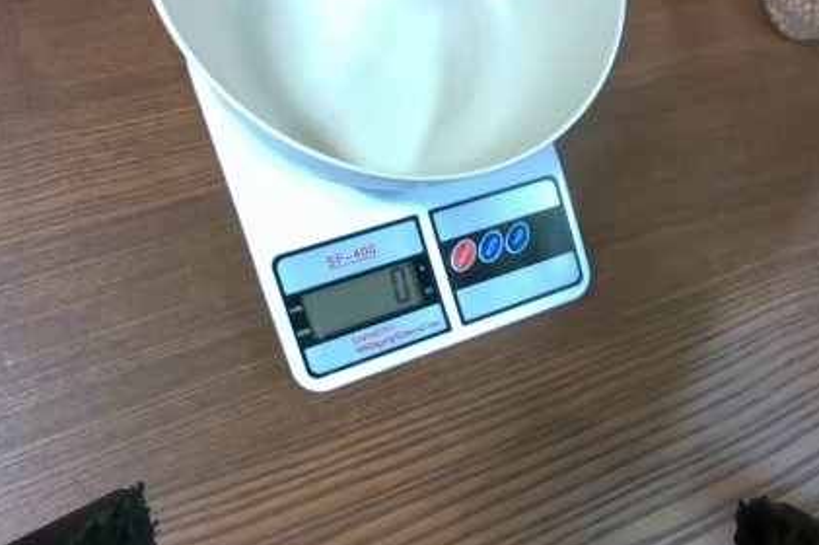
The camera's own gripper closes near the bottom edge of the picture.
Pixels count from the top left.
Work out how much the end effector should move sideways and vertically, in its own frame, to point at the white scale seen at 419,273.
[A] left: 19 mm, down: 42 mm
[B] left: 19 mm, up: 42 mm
A
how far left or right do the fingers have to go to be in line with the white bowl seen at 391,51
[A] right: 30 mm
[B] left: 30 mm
B
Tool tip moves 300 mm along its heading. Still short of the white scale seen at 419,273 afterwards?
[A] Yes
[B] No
B
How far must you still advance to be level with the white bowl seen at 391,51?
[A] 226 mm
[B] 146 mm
A
